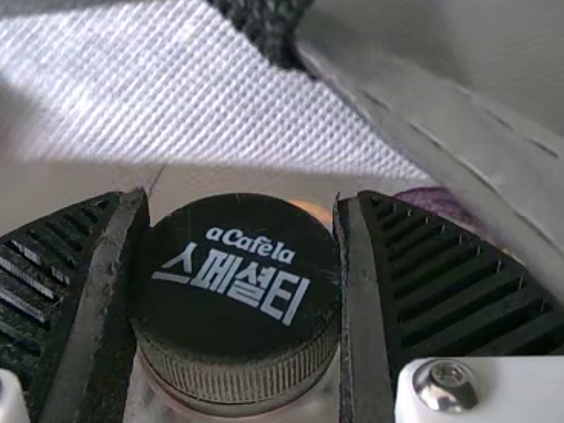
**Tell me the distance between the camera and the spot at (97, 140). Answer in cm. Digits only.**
10.0

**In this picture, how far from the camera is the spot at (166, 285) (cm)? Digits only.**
10.4

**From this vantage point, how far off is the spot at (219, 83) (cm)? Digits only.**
9.6

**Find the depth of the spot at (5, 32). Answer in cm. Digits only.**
9.3

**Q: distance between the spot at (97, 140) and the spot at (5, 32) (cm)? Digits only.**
2.2

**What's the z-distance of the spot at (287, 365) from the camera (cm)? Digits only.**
9.8

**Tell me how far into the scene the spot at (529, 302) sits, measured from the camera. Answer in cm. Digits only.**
8.2

